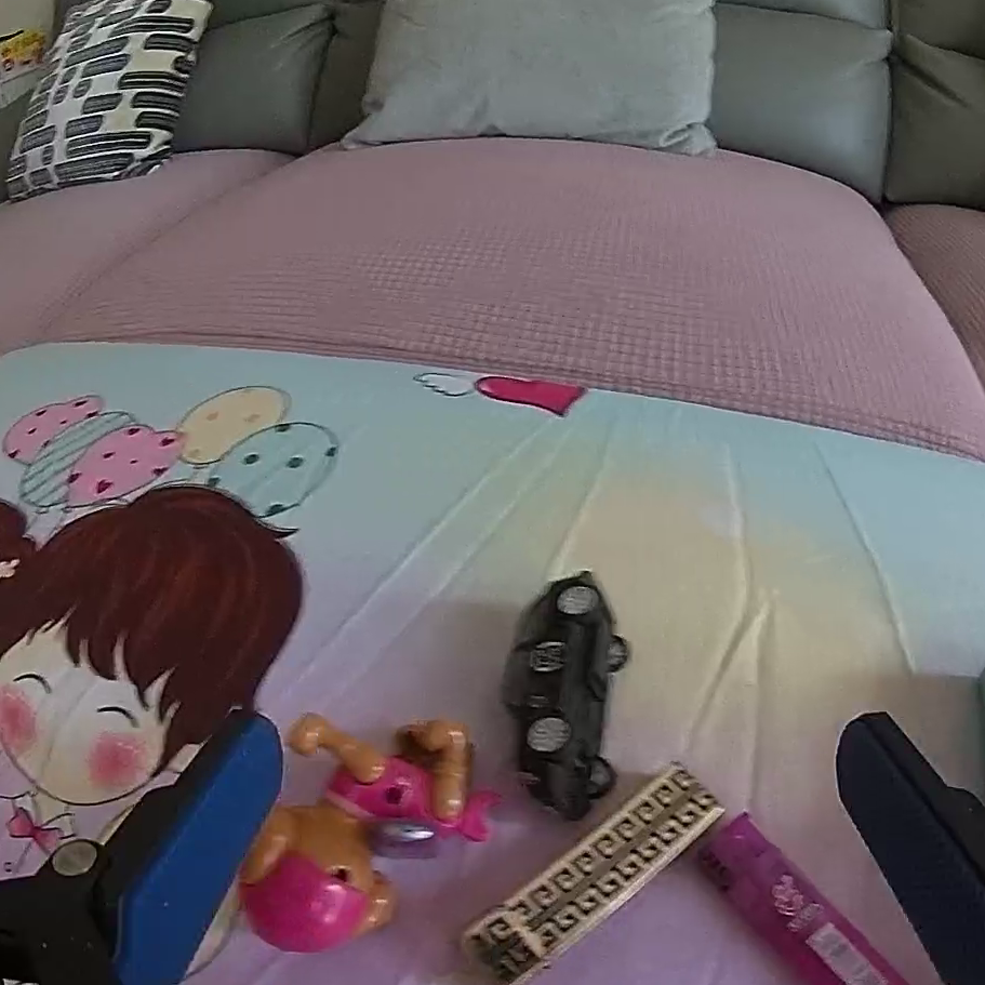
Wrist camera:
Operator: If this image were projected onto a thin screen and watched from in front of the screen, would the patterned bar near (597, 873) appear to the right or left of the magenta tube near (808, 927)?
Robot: left
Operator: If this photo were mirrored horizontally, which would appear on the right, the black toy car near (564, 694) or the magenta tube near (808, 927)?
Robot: the black toy car
